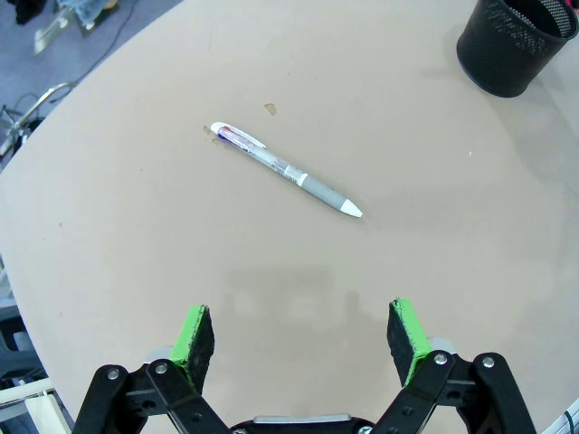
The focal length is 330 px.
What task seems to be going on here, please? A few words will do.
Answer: Possibly putting a pen in a holder.
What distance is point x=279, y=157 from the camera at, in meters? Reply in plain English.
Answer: The depth is 0.255 m.
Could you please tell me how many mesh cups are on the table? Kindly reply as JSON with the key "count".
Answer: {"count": 1}
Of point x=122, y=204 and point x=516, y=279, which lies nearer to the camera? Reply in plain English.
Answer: Point x=516, y=279, by the look of it.
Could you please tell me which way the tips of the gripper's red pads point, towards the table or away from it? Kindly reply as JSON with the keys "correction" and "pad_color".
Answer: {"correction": "The coloured parts on the gripper fingers are bright green, not red.", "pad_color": "green"}
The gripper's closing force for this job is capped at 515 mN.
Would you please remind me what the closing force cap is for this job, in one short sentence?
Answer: The closing force is capped at 515 mN.
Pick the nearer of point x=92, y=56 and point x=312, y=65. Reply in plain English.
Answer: Point x=312, y=65 is nearer.
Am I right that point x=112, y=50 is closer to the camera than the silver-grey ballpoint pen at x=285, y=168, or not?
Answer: No
